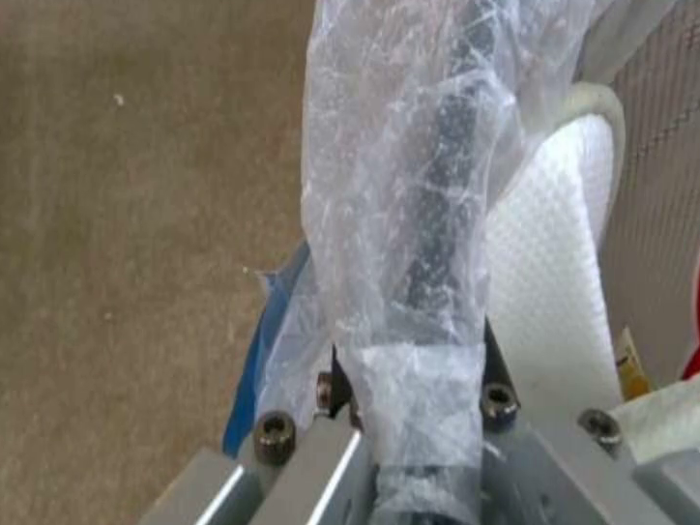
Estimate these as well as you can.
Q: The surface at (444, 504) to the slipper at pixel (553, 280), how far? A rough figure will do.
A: 92 millimetres
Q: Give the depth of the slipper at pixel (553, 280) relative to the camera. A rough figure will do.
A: 155 millimetres
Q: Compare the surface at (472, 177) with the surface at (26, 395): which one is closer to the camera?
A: the surface at (472, 177)
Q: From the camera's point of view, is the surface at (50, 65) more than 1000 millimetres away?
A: no
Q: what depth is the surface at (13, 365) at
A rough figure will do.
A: 427 millimetres
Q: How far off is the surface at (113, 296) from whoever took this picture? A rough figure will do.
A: 468 millimetres
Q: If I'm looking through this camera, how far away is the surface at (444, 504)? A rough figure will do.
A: 84 millimetres
